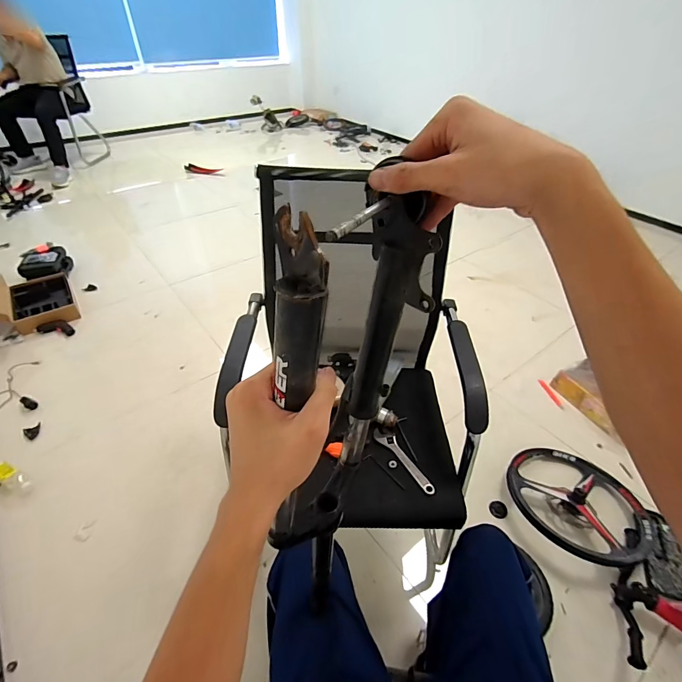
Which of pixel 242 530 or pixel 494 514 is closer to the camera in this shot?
pixel 242 530

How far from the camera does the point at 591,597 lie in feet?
3.370

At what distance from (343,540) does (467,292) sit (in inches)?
59.00

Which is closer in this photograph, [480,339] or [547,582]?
[547,582]

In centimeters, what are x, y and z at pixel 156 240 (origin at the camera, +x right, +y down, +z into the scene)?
(-124.5, -67.3, 256.3)

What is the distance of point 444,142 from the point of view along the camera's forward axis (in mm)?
273

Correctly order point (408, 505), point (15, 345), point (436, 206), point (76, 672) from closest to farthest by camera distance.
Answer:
point (436, 206) → point (408, 505) → point (76, 672) → point (15, 345)

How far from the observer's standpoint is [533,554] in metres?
1.121

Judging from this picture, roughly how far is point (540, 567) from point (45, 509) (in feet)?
5.048

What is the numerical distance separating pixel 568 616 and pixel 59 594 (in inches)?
54.98

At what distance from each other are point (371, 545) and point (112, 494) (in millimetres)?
862

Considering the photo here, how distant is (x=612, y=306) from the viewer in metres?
0.238

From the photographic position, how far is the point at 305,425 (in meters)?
0.265

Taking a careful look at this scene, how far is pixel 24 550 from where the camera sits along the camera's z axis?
3.550 ft

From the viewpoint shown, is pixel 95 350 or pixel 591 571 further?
pixel 95 350

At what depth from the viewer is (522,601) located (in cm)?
58.5

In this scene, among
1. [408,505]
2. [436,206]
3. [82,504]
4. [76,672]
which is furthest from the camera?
[82,504]

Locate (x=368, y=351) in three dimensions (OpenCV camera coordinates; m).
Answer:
(0.027, 0.010, 0.371)

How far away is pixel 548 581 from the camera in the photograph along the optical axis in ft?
3.457

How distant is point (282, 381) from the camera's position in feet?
0.862

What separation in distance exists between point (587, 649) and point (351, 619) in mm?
807

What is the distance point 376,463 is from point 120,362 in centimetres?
139.9

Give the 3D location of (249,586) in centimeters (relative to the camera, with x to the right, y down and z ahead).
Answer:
(-7.1, 18.9, 28.4)
